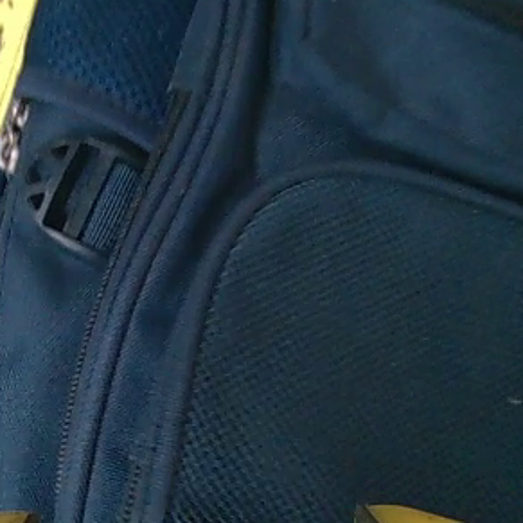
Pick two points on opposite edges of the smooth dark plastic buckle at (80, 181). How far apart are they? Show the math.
True size ≈ 2.9 cm
Endpoints: (55, 238), (100, 140)
Size in pixels = √((100 − 55)² + (238 − 140)²) = 108 px
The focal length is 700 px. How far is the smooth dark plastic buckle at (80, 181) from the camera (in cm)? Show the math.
Depth = focal length × true size ÷ size in pixels = 700 × 2.9 ÷ 108 = 18.8 cm
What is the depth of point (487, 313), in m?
0.171
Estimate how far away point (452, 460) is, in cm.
16.4
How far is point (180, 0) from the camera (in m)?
0.196
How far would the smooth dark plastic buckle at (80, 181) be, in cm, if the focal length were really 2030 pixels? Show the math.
Depth = focal length × true size ÷ size in pixels = 2030 × 2.9 ÷ 108 = 54.5 cm
